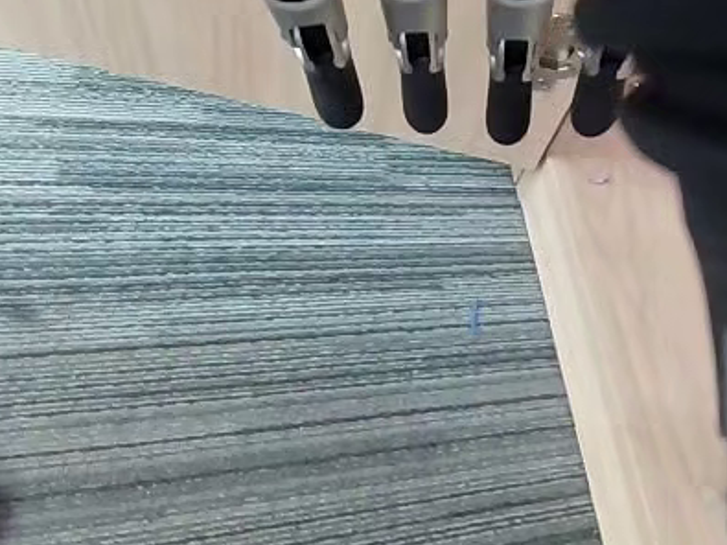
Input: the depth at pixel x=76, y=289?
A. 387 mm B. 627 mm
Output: A
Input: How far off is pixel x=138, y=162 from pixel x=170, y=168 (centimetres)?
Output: 2.1 cm
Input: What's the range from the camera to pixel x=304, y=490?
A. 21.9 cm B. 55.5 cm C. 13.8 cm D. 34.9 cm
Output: D
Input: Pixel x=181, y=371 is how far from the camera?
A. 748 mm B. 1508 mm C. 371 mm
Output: C
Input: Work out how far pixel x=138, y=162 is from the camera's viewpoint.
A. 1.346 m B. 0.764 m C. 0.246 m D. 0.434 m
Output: D
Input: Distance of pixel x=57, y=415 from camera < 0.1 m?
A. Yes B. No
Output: B
